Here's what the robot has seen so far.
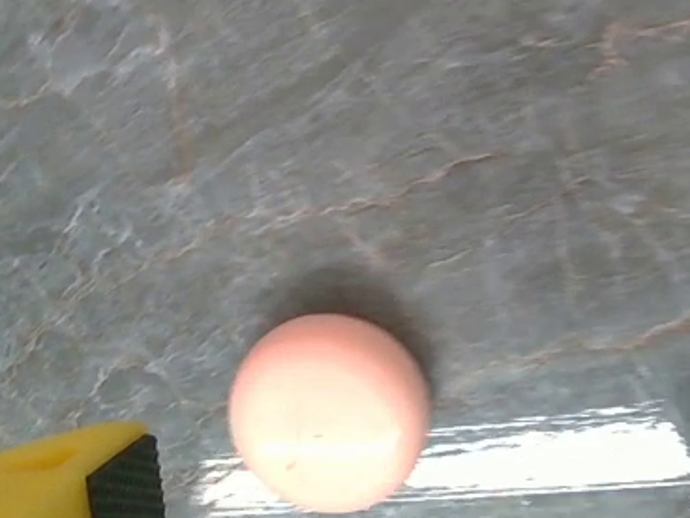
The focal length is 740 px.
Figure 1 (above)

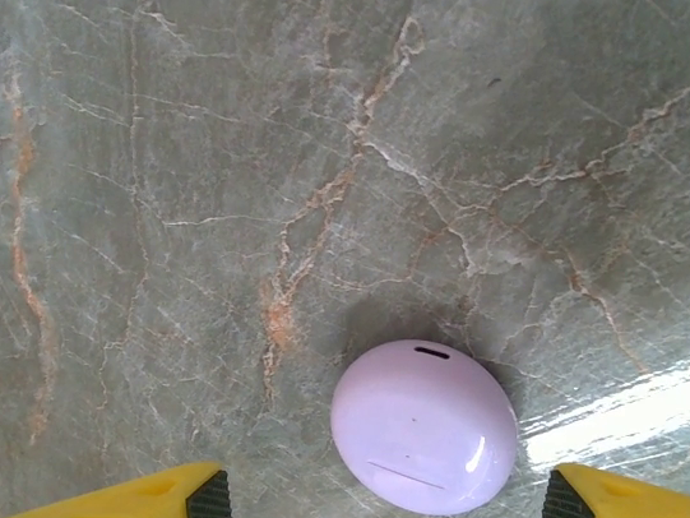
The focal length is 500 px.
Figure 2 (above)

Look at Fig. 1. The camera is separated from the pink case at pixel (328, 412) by 171 mm.
